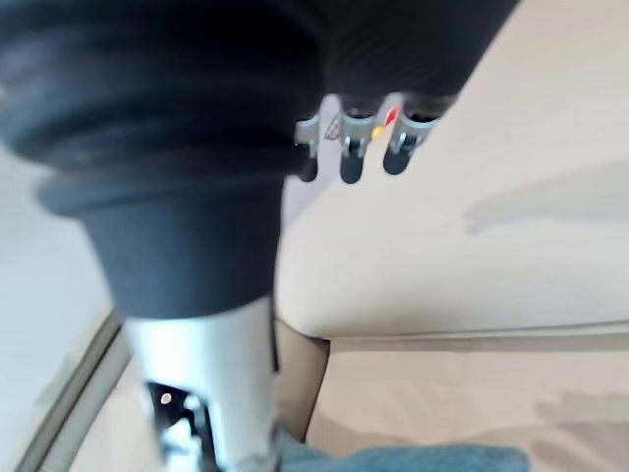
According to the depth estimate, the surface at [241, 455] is 8.0 cm from the camera.
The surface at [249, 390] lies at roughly 7.7 cm from the camera.
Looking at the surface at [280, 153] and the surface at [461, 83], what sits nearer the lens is the surface at [280, 153].
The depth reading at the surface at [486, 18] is 7.3 cm.
